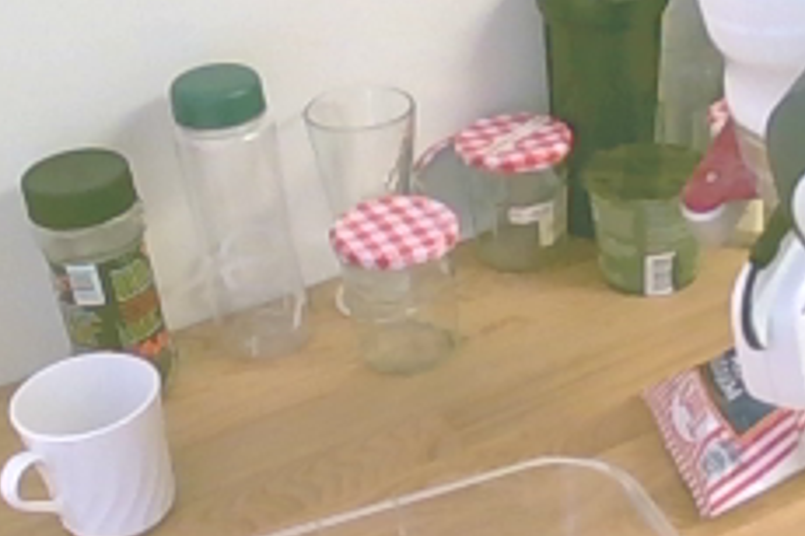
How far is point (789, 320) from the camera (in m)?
0.606
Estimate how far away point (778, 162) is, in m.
0.485
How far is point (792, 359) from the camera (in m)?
0.618
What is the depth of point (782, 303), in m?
0.605
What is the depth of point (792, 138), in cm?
47.2
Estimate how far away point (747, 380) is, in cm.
64.7
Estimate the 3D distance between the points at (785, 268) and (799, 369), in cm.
4.7
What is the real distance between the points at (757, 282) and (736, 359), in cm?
5.1
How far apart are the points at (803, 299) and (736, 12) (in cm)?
13.1
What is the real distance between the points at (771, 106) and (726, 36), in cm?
3.8
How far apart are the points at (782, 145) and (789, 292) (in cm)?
13.4
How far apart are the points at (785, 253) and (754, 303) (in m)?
0.030
